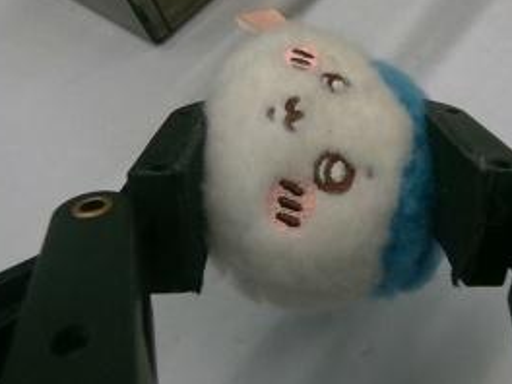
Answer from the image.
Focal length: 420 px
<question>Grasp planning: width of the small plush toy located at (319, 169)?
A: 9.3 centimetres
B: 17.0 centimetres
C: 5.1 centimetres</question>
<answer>C</answer>
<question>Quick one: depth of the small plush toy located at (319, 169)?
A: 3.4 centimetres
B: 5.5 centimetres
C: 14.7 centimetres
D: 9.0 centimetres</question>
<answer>D</answer>
